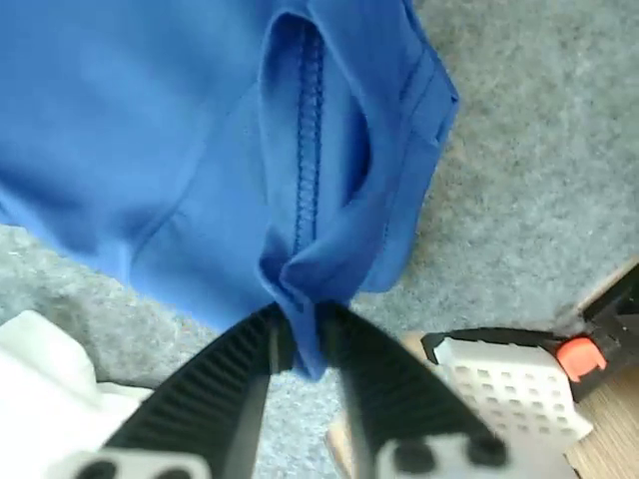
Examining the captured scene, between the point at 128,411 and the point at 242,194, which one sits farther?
the point at 128,411

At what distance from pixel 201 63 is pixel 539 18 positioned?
12.2 centimetres

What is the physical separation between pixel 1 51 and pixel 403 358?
0.171 meters

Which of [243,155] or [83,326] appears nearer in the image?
[243,155]

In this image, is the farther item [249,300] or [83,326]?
[83,326]

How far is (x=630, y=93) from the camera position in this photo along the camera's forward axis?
0.173 metres

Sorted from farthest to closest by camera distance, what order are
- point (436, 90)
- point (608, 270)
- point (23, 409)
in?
point (608, 270) > point (23, 409) > point (436, 90)

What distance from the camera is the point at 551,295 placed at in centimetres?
20.9

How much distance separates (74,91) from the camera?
0.538ft

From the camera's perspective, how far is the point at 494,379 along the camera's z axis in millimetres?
206

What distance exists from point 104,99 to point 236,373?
0.393ft

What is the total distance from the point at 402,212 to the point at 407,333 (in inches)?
2.86

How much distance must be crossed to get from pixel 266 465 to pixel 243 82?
0.201 m

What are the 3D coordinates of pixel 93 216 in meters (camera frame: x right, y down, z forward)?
(-0.089, -0.010, 0.180)

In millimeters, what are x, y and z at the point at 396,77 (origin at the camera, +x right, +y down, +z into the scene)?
(26, -54, 149)

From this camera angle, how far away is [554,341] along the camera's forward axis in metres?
0.217

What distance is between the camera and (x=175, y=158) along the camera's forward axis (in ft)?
0.570

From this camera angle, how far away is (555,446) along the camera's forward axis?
221 mm

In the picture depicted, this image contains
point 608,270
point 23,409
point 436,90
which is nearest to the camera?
point 436,90

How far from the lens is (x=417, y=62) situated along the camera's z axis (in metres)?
0.152

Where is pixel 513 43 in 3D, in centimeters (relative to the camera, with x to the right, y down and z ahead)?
(7.2, -7.2, 16.6)

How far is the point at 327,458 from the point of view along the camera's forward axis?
0.243m

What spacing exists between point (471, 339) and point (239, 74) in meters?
0.157
